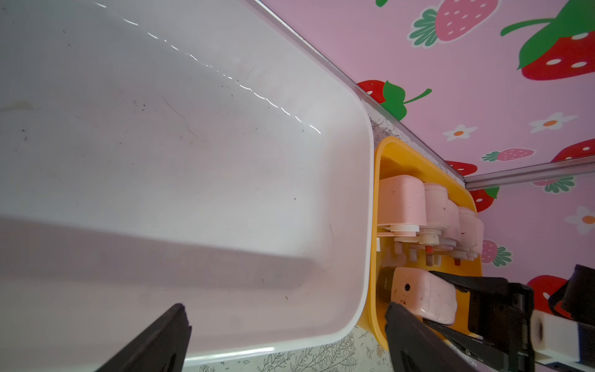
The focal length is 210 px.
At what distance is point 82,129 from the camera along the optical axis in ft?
0.53

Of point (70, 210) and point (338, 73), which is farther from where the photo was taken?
point (338, 73)

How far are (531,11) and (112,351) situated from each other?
0.53m

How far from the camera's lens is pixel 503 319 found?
257mm

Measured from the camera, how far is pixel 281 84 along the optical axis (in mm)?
245

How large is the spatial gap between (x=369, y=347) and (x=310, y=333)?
19.0 cm

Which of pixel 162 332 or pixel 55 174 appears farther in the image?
pixel 55 174

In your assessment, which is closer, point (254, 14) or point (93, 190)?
point (93, 190)

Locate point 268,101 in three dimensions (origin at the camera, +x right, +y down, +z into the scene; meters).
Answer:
(-0.027, -0.105, 0.258)

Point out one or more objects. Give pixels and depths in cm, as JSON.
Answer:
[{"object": "white bin", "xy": [192, 160], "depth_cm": 20.2}]

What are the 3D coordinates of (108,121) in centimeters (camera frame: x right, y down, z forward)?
(-14.9, -5.5, 17.0)

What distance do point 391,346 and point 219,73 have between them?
10.28 inches

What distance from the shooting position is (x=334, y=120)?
280 mm

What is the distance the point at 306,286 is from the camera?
0.25 meters

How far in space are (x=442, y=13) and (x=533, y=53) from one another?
16.1 cm

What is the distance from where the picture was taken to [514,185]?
0.60 m

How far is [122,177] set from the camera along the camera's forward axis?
171mm

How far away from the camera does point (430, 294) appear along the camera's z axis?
0.27 meters
